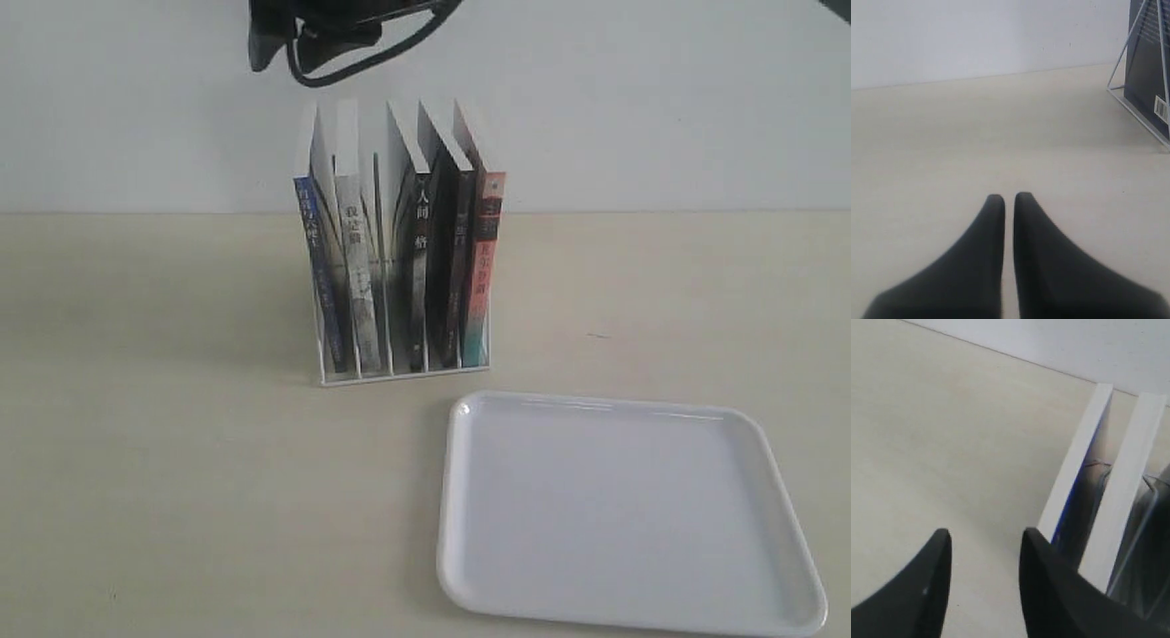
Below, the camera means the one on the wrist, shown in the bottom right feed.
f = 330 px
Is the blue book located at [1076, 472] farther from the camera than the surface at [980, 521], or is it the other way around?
The surface at [980, 521] lies farther out.

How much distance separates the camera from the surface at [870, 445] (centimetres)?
I'd estimate 52.1 centimetres.

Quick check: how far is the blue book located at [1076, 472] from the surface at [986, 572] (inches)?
I get 9.5 inches.

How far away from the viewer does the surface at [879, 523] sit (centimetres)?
46.5 centimetres from the camera.

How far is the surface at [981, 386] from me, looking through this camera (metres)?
It's about 0.532 metres away.

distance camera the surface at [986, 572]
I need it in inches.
Somewhere near 16.5 inches.

